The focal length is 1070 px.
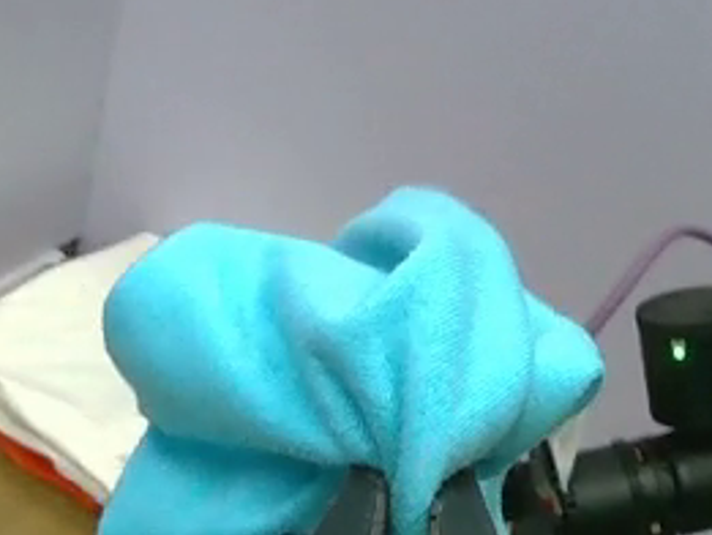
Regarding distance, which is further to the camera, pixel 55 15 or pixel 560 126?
pixel 55 15

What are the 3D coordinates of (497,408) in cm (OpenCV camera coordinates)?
(1.8, 1.8, 13.3)

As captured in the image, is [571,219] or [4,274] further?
[4,274]

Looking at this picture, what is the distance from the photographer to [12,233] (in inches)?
38.95

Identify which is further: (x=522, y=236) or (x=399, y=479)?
(x=522, y=236)

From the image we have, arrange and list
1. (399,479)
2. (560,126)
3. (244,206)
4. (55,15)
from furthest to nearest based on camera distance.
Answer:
(244,206)
(55,15)
(560,126)
(399,479)

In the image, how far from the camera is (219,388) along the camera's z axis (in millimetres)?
136

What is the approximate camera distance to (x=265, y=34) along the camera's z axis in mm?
914

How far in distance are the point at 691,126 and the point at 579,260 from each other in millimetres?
142

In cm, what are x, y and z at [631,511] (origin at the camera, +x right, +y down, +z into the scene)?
(14.0, 12.4, 52.7)

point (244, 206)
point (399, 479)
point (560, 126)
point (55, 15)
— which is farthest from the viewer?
point (244, 206)

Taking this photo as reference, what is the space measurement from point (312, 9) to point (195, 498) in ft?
2.57

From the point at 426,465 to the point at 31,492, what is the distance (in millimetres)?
720

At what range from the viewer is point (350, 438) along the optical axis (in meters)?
0.13

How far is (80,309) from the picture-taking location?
0.89 meters

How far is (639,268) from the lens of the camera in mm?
808

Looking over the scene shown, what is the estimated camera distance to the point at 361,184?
924mm

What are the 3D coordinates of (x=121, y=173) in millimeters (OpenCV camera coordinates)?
(-218, -87, 1037)

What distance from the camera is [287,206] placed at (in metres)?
0.97

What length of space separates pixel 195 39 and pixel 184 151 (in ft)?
0.34

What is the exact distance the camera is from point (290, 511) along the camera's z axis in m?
0.13

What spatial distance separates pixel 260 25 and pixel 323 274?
79.8 centimetres
